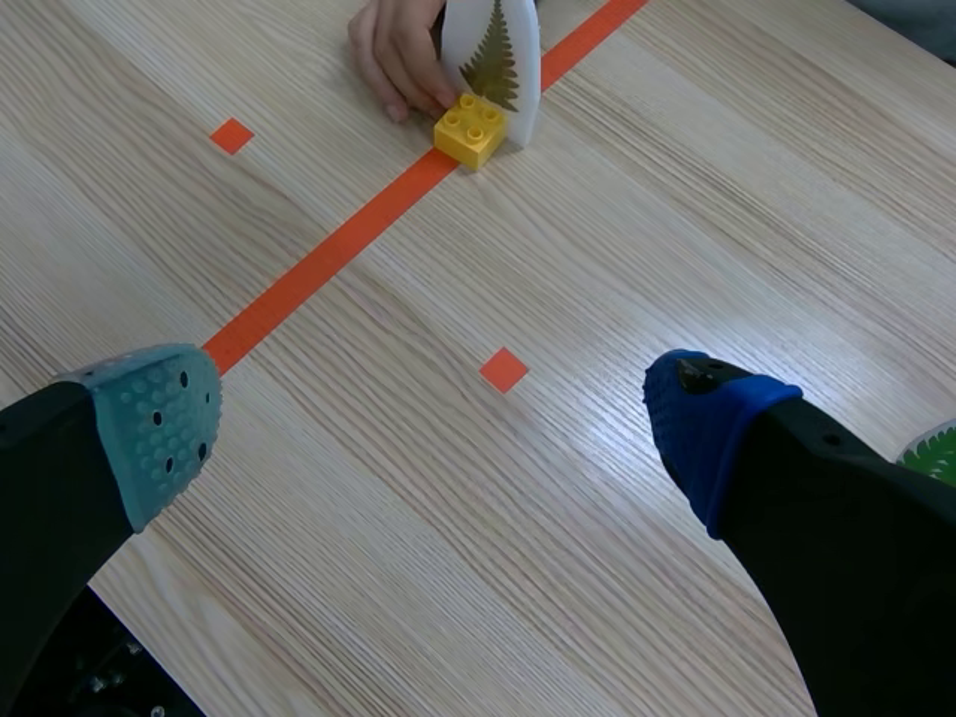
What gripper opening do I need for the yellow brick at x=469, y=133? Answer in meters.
Probably around 0.035 m.
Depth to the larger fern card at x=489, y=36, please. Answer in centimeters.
Approximately 30.1 cm.
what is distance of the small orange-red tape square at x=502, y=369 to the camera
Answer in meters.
Its depth is about 0.315 m.
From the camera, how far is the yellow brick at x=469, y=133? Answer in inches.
I'd say 13.3 in.
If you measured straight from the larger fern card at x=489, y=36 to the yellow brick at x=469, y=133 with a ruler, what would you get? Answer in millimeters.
54 mm
